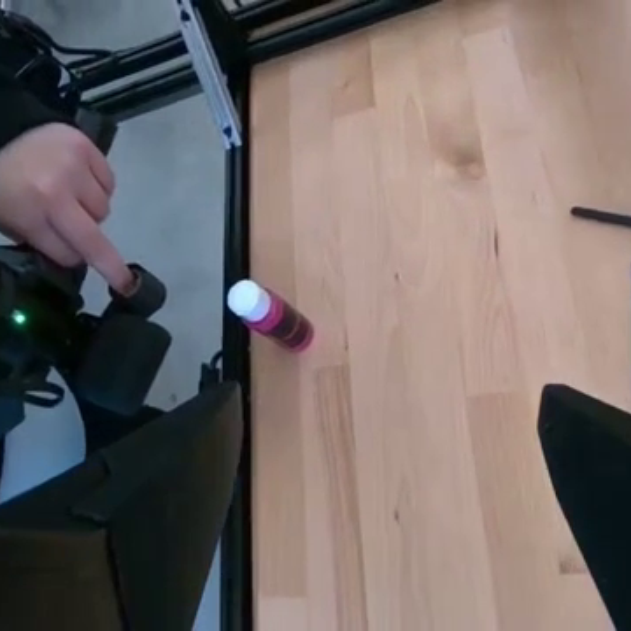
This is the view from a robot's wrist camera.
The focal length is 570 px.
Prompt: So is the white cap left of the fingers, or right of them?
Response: Easy: left.

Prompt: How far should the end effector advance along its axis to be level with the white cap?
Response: That'd be 12.1 inches.

